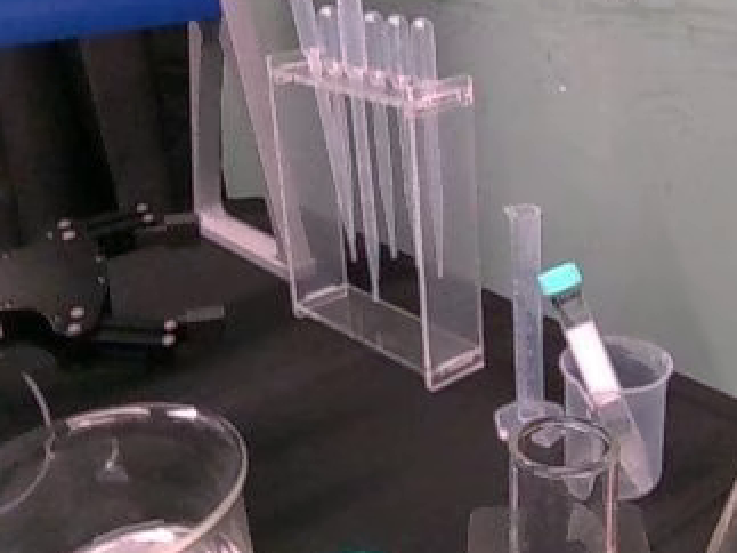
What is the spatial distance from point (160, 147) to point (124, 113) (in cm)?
5.1

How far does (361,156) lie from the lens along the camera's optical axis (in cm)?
59.4

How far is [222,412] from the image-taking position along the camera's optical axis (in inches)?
22.31

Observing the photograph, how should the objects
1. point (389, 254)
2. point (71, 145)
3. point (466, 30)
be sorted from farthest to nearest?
point (71, 145)
point (466, 30)
point (389, 254)

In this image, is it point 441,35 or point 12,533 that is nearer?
point 12,533

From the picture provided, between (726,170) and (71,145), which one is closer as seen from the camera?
(726,170)

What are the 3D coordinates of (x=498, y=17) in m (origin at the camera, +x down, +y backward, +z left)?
(-0.286, -0.967, -0.143)

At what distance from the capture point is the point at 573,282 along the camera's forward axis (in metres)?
0.441

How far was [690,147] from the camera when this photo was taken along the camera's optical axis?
2.621ft

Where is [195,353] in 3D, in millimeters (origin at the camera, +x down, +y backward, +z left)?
(51, -642, 116)

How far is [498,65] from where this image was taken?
990 mm

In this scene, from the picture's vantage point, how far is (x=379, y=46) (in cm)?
53.7

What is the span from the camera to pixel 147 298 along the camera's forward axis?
0.731 meters

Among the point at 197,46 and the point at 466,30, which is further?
the point at 466,30

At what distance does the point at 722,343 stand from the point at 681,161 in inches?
7.21

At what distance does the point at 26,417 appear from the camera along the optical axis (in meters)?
0.588

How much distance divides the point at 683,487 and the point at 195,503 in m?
0.250

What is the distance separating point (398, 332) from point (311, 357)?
0.200ft

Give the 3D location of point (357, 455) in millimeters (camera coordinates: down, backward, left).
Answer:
(98, -510, 5)

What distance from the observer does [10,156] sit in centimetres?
111.0

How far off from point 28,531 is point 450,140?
30.3 centimetres

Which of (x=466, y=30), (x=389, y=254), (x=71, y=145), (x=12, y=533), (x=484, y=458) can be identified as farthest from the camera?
(x=71, y=145)

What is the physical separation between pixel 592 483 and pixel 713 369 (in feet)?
2.552
